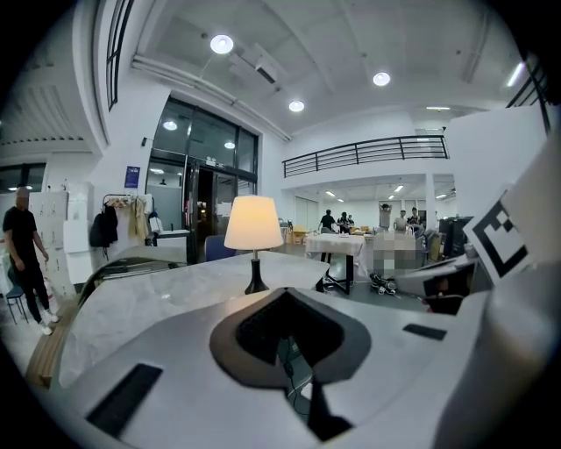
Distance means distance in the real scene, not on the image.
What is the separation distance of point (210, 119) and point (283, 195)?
401.5 centimetres

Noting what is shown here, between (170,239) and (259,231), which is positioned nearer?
(259,231)

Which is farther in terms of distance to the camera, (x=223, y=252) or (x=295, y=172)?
(x=295, y=172)

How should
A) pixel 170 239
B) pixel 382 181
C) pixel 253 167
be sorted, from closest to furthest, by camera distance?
pixel 170 239 < pixel 382 181 < pixel 253 167

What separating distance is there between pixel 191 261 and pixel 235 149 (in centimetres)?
387.3

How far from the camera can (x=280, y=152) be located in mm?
5621

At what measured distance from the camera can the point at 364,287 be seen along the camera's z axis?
168.4cm

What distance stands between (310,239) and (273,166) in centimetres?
445.5

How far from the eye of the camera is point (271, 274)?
25.79 inches

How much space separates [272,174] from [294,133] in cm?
233.9

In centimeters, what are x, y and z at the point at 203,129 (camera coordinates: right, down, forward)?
(-242.5, -290.7, 324.4)

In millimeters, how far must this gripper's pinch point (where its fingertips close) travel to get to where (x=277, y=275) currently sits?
581

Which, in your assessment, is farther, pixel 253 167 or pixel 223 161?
pixel 253 167

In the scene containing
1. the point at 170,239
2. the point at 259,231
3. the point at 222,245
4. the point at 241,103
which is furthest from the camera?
the point at 241,103

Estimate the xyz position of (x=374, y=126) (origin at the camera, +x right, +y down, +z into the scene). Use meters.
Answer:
(3.219, -3.358, 3.439)

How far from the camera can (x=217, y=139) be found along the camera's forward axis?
3.674 m

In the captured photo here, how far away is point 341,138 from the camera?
164.50 inches

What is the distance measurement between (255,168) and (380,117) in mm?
5089

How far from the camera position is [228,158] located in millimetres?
4037

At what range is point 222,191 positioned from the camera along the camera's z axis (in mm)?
3849

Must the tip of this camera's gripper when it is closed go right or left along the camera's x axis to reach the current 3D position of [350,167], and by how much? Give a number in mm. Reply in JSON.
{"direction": "right", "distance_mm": 2294}

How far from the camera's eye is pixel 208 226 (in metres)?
3.602

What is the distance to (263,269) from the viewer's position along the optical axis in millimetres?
727

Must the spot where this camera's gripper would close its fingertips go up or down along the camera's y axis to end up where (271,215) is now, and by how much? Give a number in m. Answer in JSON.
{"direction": "up", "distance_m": 0.079}

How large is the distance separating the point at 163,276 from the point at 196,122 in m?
4.605

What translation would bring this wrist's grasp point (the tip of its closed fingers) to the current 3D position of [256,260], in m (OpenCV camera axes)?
(-0.104, 0.085, 0.368)

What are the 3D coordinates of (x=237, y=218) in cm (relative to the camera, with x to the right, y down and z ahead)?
(-14.2, -1.3, 40.5)
